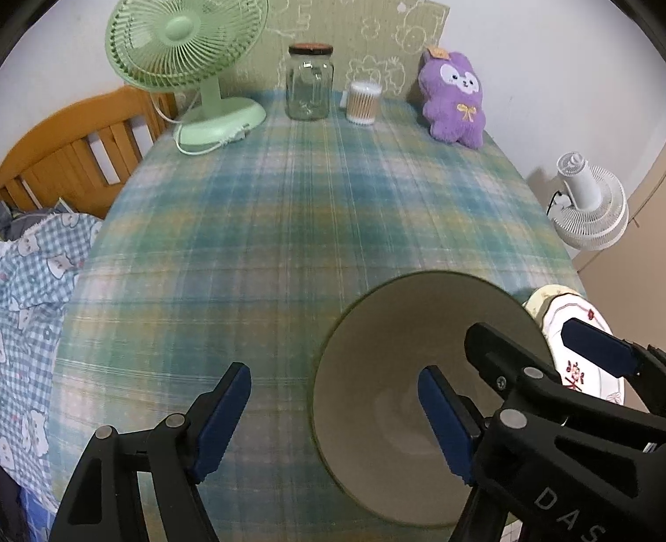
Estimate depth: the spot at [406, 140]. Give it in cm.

42.0 centimeters

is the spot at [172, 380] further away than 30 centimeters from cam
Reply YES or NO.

NO

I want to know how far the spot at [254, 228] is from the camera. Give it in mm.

276 millimeters

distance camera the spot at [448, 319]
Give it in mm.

140 millimeters

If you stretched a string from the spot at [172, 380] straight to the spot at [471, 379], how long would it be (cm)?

22.3 centimeters

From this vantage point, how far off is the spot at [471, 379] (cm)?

14.0 centimeters

